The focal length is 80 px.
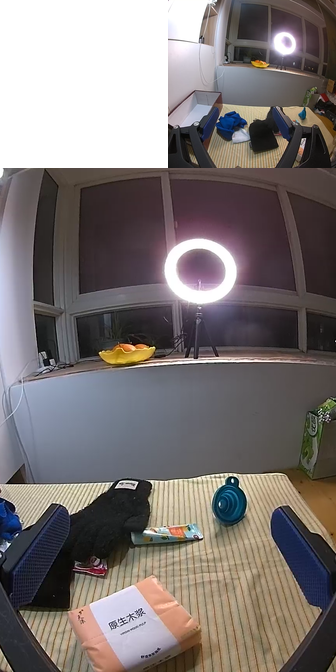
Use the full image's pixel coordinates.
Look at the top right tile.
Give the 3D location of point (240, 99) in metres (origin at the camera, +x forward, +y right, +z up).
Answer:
(0.877, -0.129, -0.173)

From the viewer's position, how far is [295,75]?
829 millimetres

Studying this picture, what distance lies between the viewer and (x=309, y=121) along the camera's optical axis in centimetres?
36.0

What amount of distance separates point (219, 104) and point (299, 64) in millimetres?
1838

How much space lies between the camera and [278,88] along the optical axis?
86.4cm

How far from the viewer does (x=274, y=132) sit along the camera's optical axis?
0.30m

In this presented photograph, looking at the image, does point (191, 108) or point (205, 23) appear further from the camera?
point (205, 23)

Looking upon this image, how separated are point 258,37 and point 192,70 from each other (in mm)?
1364

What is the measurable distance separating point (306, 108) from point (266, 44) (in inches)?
51.59

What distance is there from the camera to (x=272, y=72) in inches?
31.72

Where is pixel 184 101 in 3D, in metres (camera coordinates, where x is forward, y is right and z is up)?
(0.294, -0.345, -0.089)

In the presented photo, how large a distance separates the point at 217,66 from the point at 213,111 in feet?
2.47

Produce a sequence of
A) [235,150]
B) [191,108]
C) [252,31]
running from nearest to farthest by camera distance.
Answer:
[235,150], [191,108], [252,31]

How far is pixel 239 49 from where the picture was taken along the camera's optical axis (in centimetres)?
142.1

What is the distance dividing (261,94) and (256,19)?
146.8 cm

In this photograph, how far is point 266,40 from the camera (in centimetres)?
137.0

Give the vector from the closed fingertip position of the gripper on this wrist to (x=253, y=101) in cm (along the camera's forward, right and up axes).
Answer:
(76.6, 2.4, -16.6)

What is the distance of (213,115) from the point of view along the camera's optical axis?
0.293ft

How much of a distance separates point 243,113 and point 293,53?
65.09 inches

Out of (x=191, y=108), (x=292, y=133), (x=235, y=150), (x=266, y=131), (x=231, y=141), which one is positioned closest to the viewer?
(x=292, y=133)

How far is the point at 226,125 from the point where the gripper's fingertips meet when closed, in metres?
0.21

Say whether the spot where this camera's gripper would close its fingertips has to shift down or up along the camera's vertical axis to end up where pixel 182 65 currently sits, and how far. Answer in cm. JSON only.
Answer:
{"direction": "up", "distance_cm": 13.3}

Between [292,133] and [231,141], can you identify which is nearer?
[292,133]

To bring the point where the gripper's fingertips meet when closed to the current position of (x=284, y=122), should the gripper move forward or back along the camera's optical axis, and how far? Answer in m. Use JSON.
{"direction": "back", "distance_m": 0.050}

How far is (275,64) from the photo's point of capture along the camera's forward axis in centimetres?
153.8

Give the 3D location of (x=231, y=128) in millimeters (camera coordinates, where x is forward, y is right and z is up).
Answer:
(263, -77, -172)
